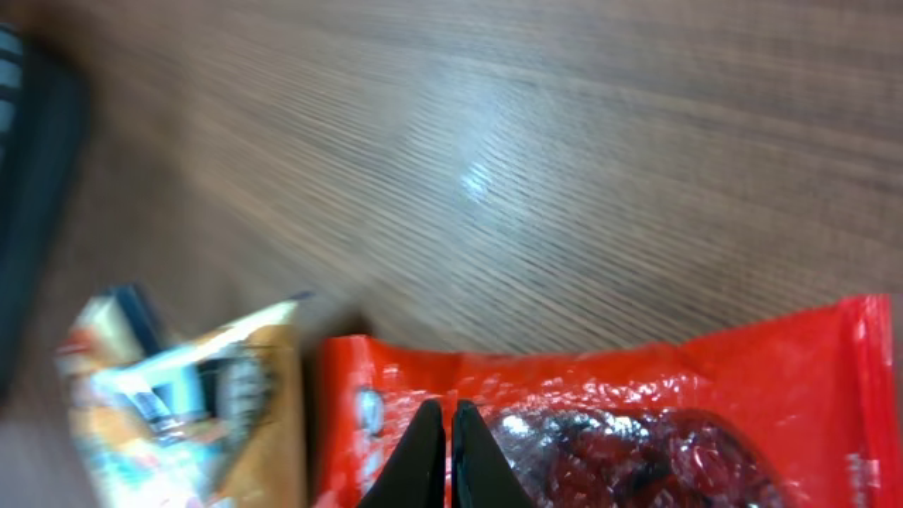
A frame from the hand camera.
I need to move sideways to line up with the packet at <741, 418>, and the move is 6.4 centimetres right.
